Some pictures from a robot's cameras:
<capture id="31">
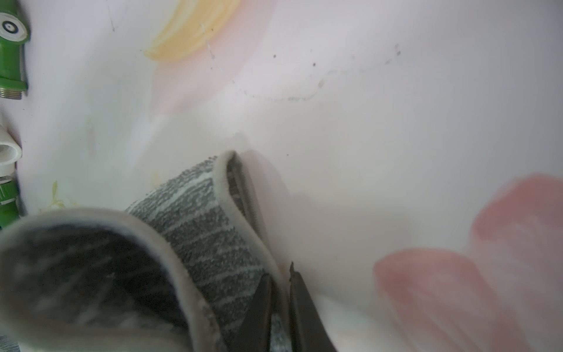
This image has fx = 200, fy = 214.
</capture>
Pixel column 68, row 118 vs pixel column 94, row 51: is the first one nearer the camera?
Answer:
no
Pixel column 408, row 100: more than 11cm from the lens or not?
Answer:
no
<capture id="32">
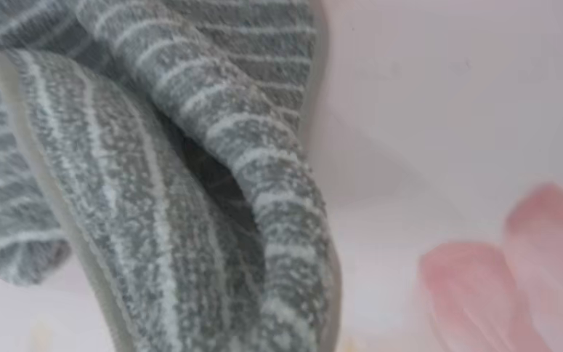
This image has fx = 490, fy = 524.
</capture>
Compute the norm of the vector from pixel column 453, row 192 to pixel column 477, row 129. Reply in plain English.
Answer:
~2.7cm
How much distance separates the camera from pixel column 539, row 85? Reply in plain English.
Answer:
21.3cm or so.
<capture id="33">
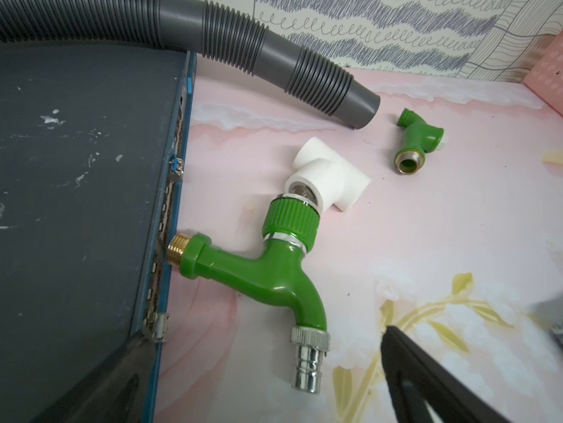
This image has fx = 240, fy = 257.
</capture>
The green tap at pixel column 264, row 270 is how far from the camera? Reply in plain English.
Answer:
14.8cm or so.
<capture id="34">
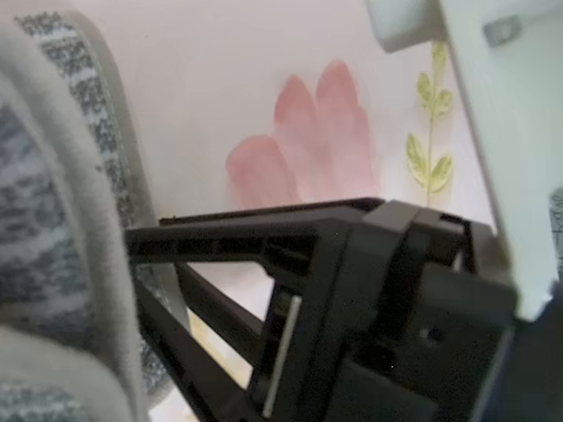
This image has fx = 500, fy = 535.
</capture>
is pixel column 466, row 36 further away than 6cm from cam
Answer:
yes
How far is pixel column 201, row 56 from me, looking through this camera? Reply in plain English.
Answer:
I'd estimate 20.6cm.
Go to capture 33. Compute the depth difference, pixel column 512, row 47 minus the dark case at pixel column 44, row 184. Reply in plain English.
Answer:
33.1cm more distance.
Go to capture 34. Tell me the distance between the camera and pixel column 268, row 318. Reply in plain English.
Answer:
Around 13.3cm.
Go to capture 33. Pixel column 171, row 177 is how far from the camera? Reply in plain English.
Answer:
Somewhere near 16.9cm.
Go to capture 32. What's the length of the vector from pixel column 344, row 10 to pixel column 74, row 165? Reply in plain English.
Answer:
About 14.5cm, straight-line.
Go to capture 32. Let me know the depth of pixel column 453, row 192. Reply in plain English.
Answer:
21.2cm.
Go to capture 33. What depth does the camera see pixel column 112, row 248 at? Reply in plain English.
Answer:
Depth: 12.0cm.
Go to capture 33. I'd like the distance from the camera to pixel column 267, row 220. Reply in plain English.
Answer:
16.8cm.
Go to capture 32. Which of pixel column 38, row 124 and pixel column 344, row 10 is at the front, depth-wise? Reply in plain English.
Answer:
Pixel column 38, row 124 is the nearer one.
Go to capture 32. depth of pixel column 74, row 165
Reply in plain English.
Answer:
That's 13.2cm.
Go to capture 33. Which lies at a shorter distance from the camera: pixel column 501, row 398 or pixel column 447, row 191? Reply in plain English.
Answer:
Pixel column 501, row 398 is the nearer one.
